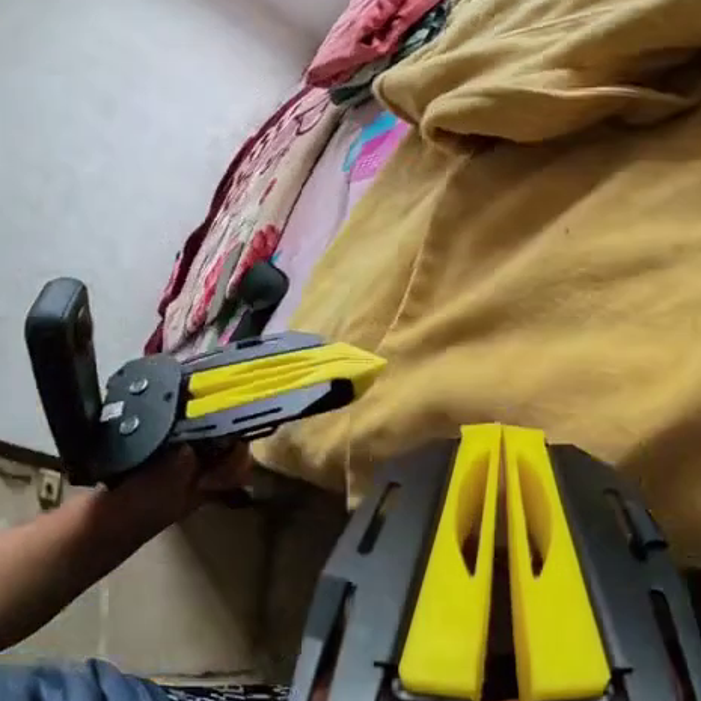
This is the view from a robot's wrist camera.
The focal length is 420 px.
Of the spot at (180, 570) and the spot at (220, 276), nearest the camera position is the spot at (220, 276).
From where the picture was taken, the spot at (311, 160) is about 1.18 metres away.
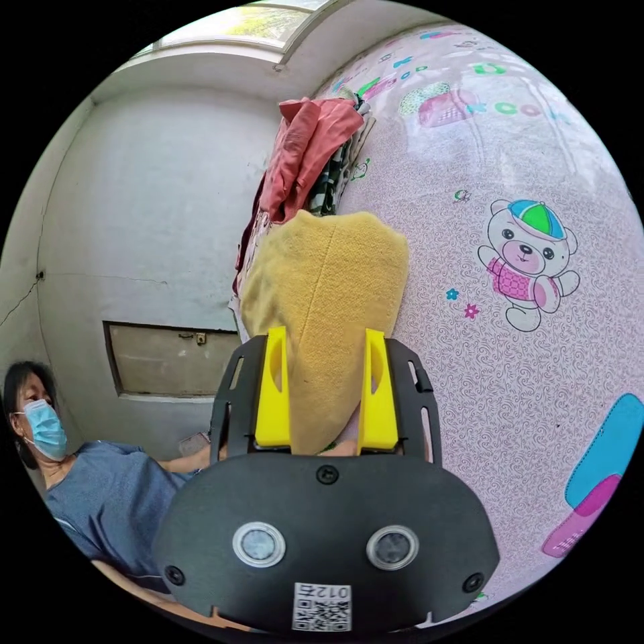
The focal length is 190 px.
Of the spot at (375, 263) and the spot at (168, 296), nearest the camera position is the spot at (375, 263).
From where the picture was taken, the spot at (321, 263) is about 0.21 metres away.
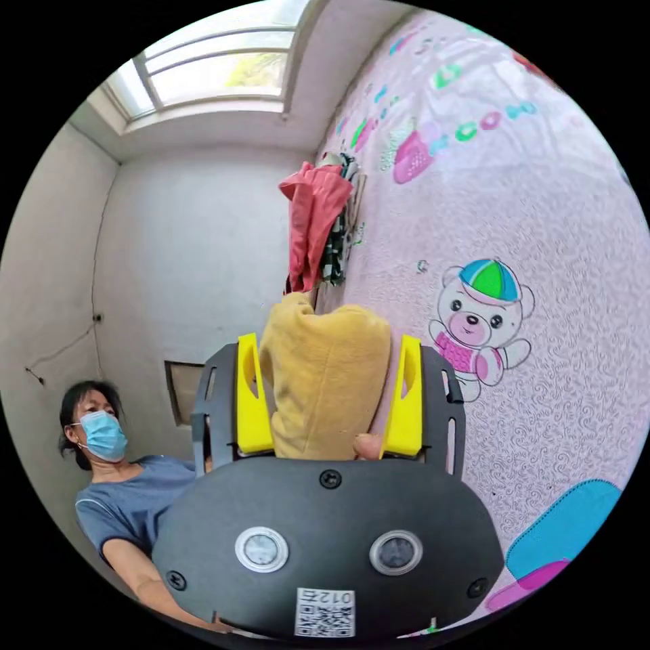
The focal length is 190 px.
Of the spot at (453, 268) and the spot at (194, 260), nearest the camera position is the spot at (453, 268).
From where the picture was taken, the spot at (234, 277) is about 2.14 metres away.
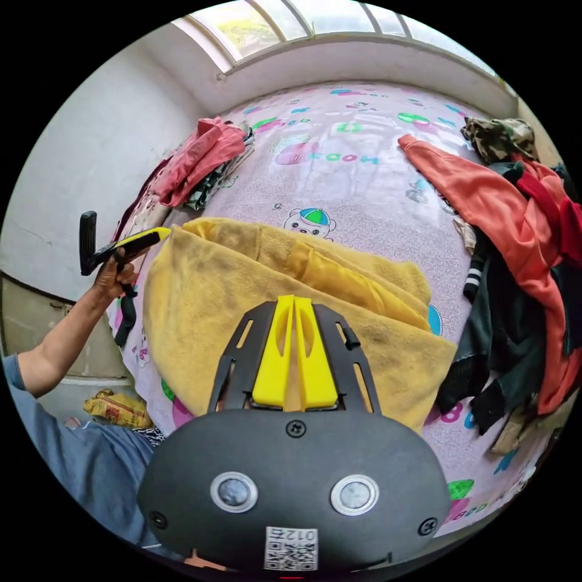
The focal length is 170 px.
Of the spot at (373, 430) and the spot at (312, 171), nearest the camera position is the spot at (373, 430).
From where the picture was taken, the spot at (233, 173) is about 0.63 metres away.
